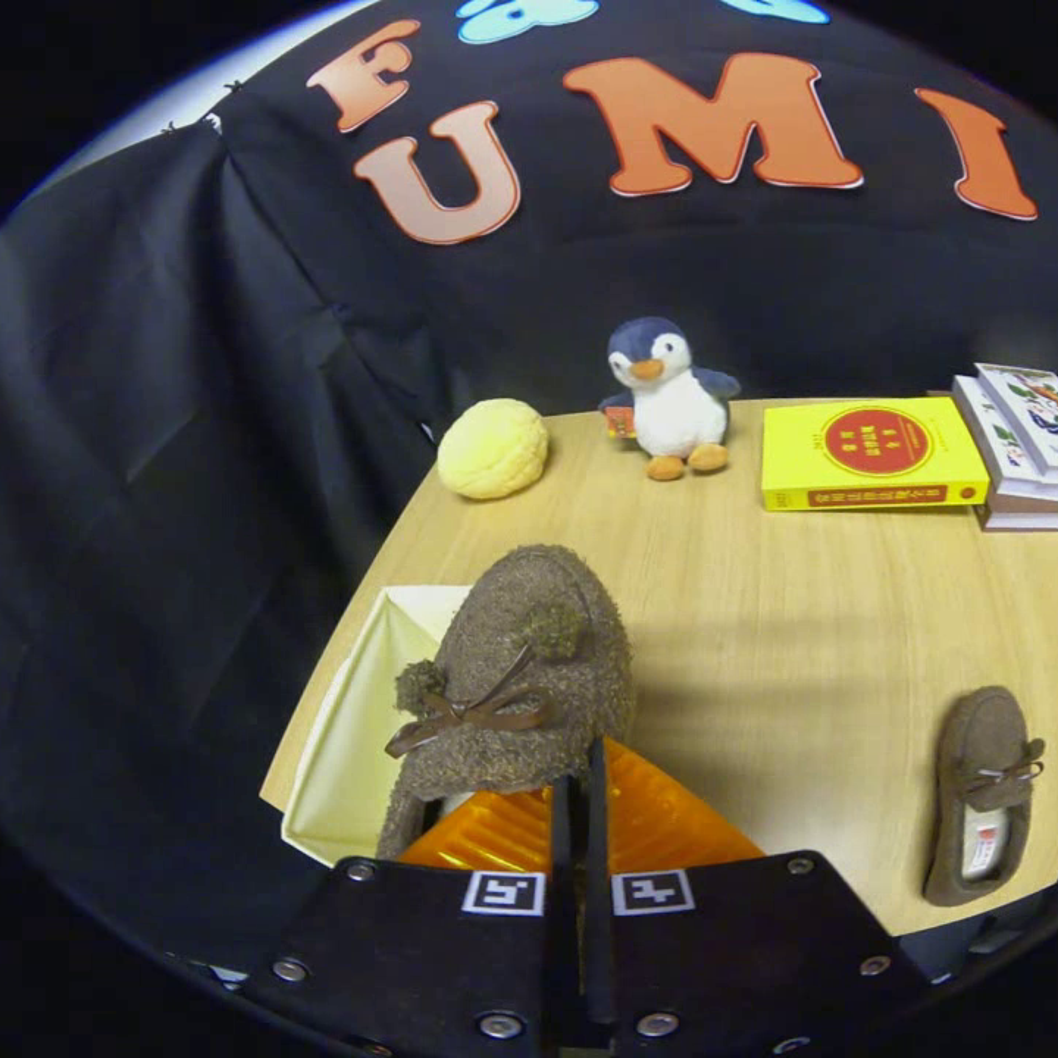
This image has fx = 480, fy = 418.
The penguin plush toy sits 22.4 in from the camera.
The yellow book sits 18.7 in from the camera.
The open storage box sits 13.7 in from the camera.
The yellow plush ball sits 25.1 in from the camera.
The wooden table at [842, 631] sits 16.1 in from the camera.
The orange ribbed panel sits 3.6 in from the camera.
To fit around the yellow plush ball, the fingers should spread 6.1 in.
